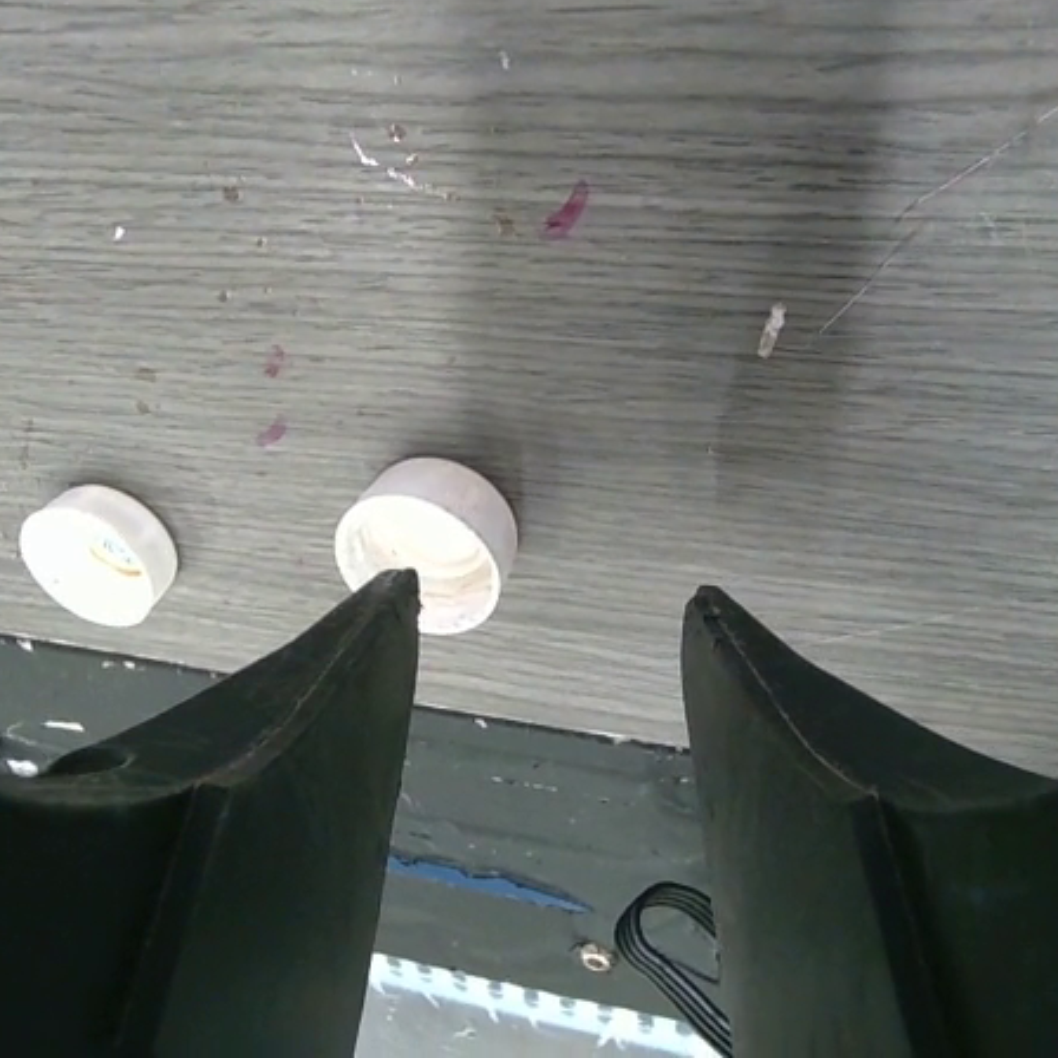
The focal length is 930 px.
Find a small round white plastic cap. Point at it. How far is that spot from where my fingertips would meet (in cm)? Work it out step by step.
Where the fingertips would meet: at (546, 602), depth: about 14.9 cm
Small round white plastic cap: at (95, 549), depth: about 19.0 cm
Ahead = object depth - fingertip depth = 19.0 - 14.9 = 4.1 cm
Right of the fingertips: about -9.4 cm
Down from the fingertips: about -0.6 cm
Distance = sqrt(ahead^2 + right^2 + down^2) = sqrt(4.1^2 + (-9.4)^2 + (-0.6)^2) = 10.3 cm
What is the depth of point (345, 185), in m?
0.143
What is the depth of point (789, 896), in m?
0.078
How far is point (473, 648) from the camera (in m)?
0.193
